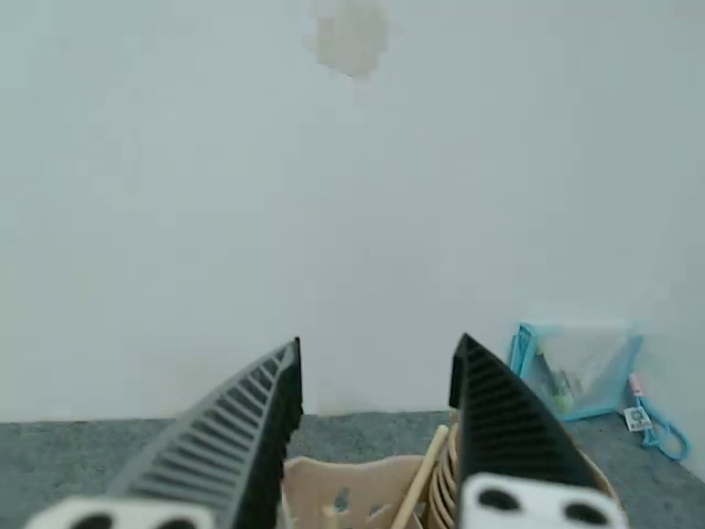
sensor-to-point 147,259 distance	43.0 cm
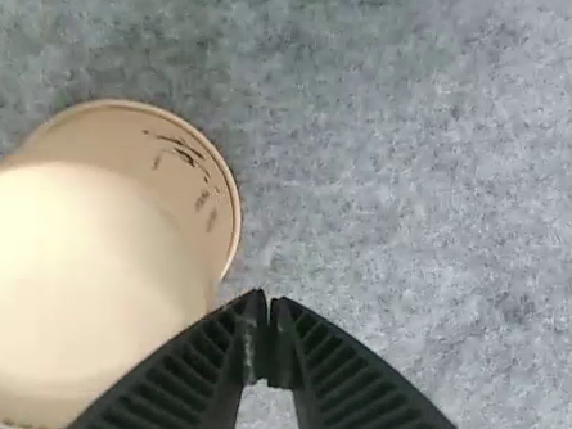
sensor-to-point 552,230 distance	21.4 cm
